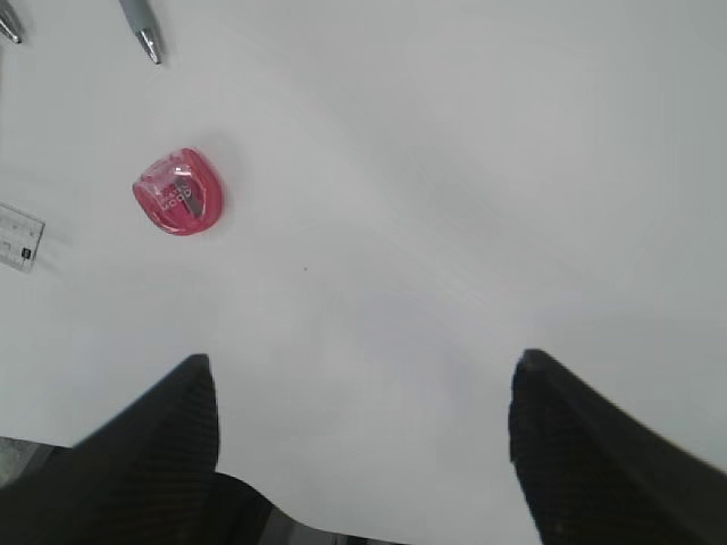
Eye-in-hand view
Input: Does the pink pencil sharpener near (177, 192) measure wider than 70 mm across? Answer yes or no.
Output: no
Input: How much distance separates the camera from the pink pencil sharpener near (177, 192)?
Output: The pink pencil sharpener near (177, 192) sits about 279 mm away.
